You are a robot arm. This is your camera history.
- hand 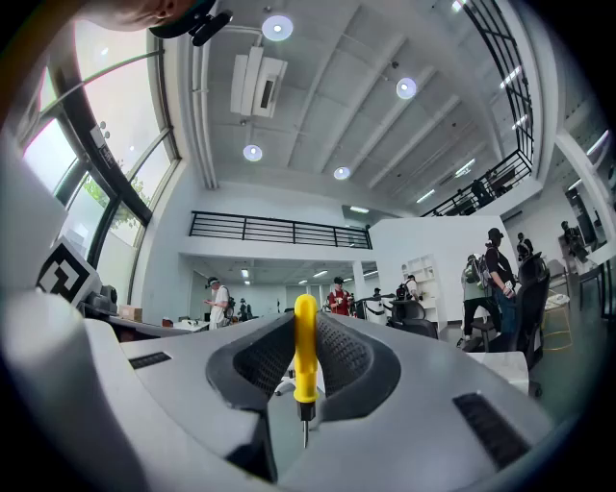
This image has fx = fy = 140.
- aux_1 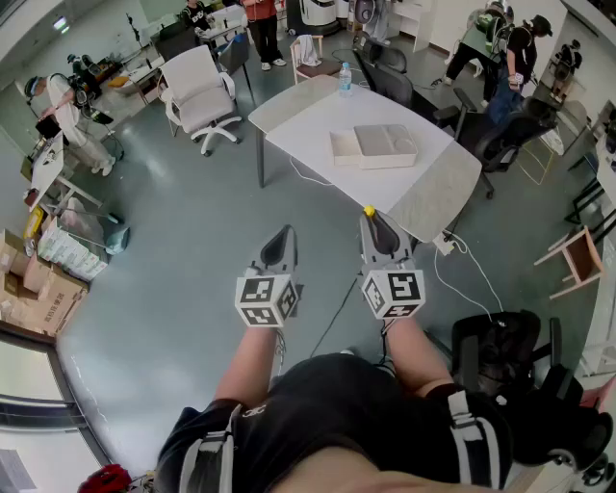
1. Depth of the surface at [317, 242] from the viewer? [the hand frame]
approximately 478 cm
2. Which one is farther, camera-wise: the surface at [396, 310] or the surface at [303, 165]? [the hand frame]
the surface at [303, 165]
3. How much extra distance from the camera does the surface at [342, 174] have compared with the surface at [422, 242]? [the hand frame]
approximately 117 cm
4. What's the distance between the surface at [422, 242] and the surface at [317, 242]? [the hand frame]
approximately 315 cm
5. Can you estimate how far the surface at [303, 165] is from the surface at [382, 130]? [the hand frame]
approximately 319 cm
